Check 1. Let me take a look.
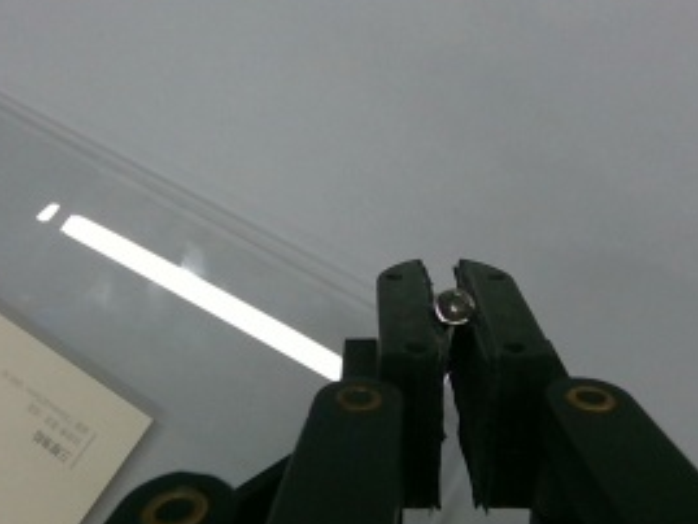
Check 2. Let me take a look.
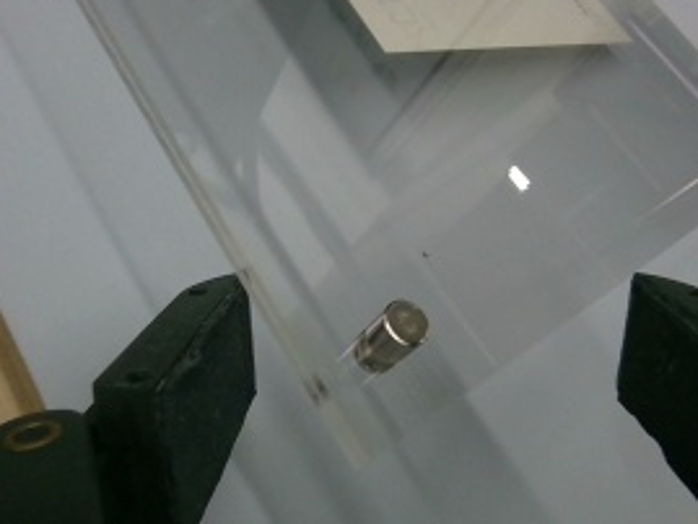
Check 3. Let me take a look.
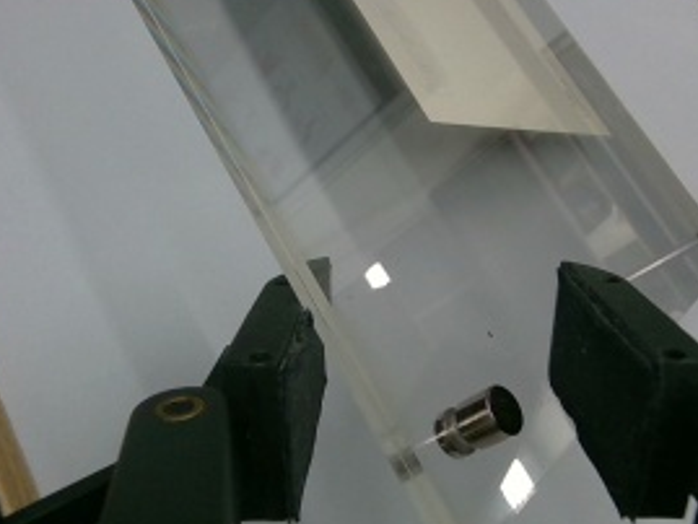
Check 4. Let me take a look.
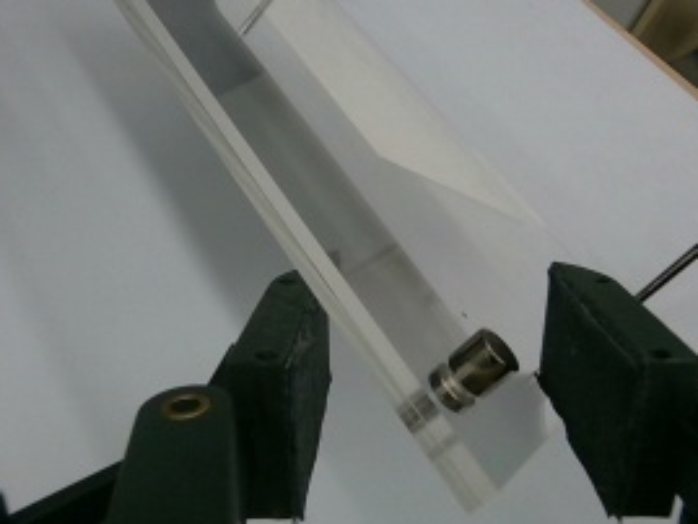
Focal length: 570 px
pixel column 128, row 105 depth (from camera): 29 cm
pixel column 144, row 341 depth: 22 cm
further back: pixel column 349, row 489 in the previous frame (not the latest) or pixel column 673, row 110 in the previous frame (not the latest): Pixel column 673, row 110 in the previous frame (not the latest)
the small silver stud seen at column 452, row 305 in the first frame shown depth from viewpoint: 9 cm
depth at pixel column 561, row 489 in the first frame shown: 7 cm
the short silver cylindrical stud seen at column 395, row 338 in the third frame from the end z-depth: 10 cm
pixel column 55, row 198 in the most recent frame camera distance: 25 cm
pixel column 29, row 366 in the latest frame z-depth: 21 cm
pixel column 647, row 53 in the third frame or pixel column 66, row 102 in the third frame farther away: Pixel column 647, row 53 in the third frame
